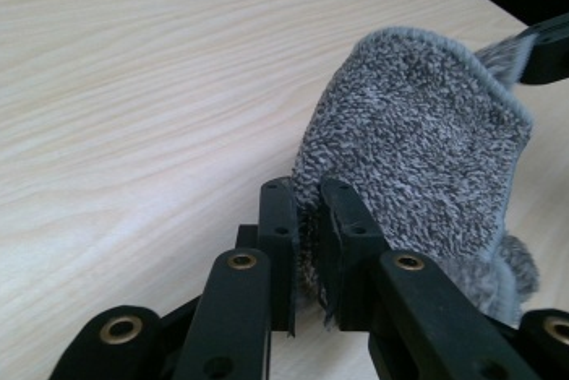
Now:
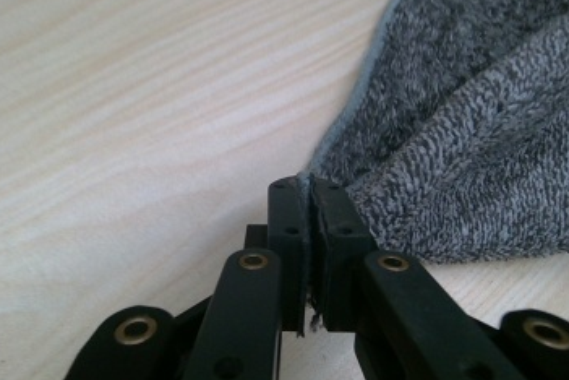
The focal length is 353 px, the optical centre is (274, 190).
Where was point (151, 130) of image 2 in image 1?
[66, 161]
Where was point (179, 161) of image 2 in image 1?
[87, 187]
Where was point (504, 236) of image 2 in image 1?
hidden
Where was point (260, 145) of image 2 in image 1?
[159, 177]
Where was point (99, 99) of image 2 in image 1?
[23, 135]
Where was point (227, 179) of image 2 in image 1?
[127, 202]
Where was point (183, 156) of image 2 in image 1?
[92, 183]
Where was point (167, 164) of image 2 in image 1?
[77, 189]
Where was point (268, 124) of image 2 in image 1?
[168, 161]
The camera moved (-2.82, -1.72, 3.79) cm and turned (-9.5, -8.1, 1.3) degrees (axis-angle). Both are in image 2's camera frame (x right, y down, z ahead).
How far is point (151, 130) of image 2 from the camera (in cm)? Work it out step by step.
Match in image 1: (66, 161)
Lens distortion: small
With the camera's turn undone = (66, 161) rotated by (9.5, 8.1, -1.3) degrees = (123, 109)
Disparity in x = 123 - 151 = -28 px
Pixels from centre = 123 - 274 = -151 px
Depth = (focal length · move right - pixels from centre · move ahead) / disparity = (353 · (-2.82) - (-151) · 3.79) / (-28) = (-995.46 - (-572.29)) / (-28) = -423.17 / (-28) = 15.1 cm
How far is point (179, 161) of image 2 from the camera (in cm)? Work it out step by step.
Match in image 1: (87, 187)
Lens distortion: small
With the camera's turn undone = (87, 187) rotated by (9.5, 8.1, -1.3) degrees = (144, 133)
Disparity in x = 144 - 179 = -35 px
Pixels from centre = 144 - 274 = -130 px
Depth = (focal length · move right - pixels from centre · move ahead) / disparity = (353 · (-2.82) - (-130) · 3.79) / (-35) = (-995.46 - (-492.7)) / (-35) = -502.76 / (-35) = 14.4 cm
